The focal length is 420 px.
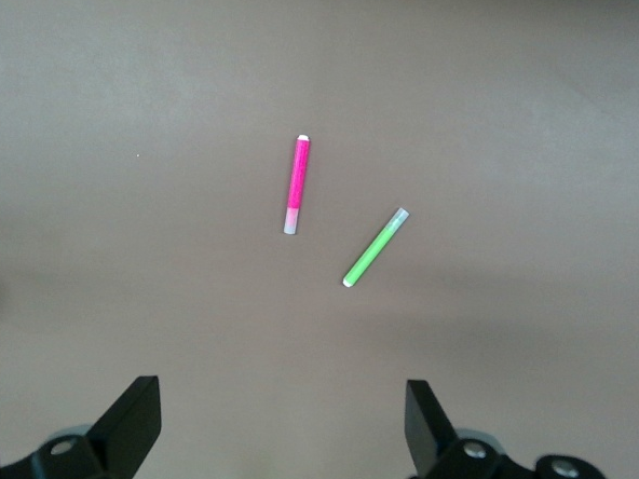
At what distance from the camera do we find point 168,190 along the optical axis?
565 mm

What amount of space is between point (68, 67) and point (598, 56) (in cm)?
68.8

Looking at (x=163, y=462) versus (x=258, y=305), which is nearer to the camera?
(x=258, y=305)

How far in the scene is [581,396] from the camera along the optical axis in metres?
0.63

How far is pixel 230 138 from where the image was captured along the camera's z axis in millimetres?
554

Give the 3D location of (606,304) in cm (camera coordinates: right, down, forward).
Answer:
(41.4, 9.5, 60.4)

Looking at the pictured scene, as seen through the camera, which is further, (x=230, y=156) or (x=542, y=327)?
(x=542, y=327)

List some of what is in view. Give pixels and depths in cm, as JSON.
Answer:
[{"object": "magenta pen", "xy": [296, 186], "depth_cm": 55.7}, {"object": "green pen", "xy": [377, 247], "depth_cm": 57.5}]

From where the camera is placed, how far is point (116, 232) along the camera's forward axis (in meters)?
0.57

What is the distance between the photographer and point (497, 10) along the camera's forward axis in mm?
527

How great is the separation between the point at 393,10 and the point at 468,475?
55.4 cm

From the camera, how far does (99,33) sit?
20.72 inches

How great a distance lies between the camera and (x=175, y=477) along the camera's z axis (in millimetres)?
650

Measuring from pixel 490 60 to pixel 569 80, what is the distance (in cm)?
10.8

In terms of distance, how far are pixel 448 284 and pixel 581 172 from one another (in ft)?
0.77

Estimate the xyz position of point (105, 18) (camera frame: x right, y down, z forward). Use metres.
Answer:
(-0.273, -0.281, 0.523)

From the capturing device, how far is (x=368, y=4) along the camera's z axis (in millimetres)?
524

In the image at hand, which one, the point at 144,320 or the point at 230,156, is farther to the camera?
the point at 144,320
